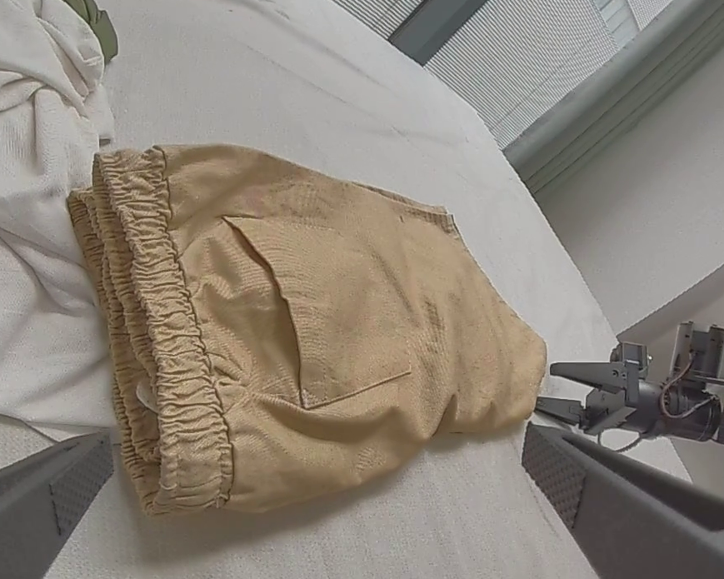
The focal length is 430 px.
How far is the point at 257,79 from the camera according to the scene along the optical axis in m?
0.42

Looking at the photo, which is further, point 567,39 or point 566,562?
point 567,39

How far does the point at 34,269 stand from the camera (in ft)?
0.50

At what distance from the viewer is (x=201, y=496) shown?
0.15 metres

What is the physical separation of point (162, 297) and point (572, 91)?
1.91 m

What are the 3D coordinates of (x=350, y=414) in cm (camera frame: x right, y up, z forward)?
(-0.5, -6.6, 22.6)

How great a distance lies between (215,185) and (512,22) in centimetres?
152.2

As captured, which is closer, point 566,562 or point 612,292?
point 566,562

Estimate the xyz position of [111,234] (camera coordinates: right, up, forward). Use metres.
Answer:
(-0.105, 0.021, 0.161)

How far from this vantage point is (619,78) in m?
1.48

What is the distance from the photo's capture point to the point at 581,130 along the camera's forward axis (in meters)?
1.67

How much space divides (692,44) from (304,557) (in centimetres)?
220.8

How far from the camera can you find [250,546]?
0.614 ft

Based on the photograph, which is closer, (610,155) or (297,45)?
(297,45)

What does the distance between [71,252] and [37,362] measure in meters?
0.05

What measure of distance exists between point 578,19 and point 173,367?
1.83m

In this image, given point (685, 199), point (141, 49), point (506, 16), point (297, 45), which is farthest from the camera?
point (685, 199)

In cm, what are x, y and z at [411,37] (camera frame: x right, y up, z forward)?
(18.4, 83.8, 129.4)

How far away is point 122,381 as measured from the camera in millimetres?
160

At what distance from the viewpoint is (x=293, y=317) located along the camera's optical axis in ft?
0.70

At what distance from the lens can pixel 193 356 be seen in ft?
0.54

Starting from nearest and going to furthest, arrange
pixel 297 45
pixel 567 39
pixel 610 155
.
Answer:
pixel 297 45 < pixel 567 39 < pixel 610 155

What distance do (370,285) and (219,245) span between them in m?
0.14
